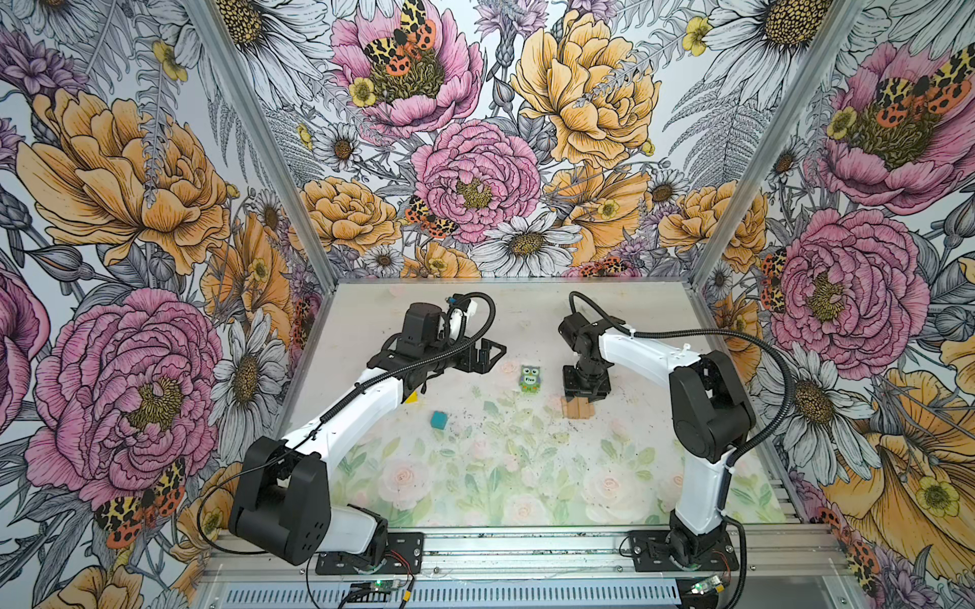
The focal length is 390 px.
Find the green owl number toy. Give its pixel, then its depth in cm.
(529, 377), 99.6 cm
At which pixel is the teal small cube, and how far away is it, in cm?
(438, 418), 94.1 cm
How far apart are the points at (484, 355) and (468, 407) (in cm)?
28.1
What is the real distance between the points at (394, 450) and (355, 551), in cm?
28.6
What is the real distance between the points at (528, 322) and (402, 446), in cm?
48.7
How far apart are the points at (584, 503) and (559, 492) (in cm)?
5.5
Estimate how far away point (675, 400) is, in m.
0.540
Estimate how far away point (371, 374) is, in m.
0.584
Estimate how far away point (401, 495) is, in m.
0.830
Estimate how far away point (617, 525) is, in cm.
79.5
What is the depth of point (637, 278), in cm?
129.3
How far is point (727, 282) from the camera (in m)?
1.131
